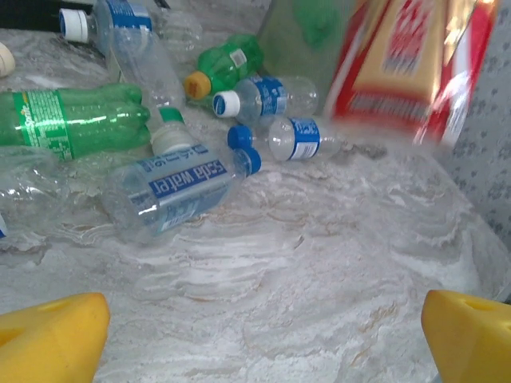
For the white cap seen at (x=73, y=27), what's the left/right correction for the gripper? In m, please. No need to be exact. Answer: 0.20m left
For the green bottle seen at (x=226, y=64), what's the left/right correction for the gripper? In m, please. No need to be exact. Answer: 0.05m left
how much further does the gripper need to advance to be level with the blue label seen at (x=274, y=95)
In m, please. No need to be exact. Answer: 0.34m
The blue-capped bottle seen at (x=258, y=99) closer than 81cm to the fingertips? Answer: yes
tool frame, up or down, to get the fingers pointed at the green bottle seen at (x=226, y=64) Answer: up
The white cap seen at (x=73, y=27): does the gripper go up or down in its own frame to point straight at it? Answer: up
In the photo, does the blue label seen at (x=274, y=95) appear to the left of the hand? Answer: no
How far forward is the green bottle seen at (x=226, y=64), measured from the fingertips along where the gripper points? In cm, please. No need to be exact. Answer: 36cm
